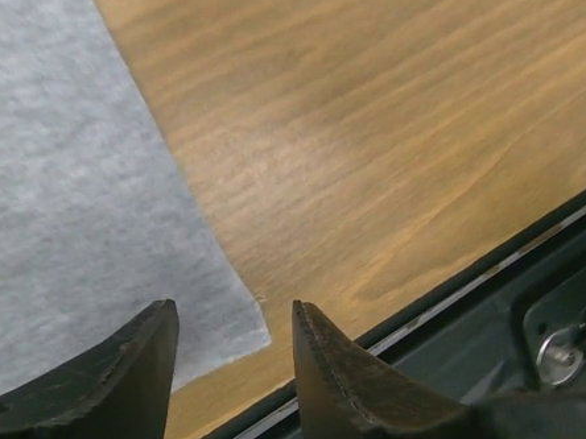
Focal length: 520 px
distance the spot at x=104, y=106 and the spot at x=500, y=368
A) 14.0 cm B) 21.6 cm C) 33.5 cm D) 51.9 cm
B)
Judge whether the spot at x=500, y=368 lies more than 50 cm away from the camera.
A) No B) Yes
A)
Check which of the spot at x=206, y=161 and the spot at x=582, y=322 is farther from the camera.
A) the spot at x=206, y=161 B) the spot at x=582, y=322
B)
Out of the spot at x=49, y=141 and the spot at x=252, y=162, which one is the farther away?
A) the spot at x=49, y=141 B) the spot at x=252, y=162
B)
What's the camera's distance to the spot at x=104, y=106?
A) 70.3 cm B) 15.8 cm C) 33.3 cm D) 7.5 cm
B)
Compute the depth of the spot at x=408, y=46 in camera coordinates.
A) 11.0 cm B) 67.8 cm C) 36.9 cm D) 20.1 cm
D)
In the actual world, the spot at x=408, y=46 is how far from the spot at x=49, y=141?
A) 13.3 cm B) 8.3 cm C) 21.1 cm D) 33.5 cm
A)
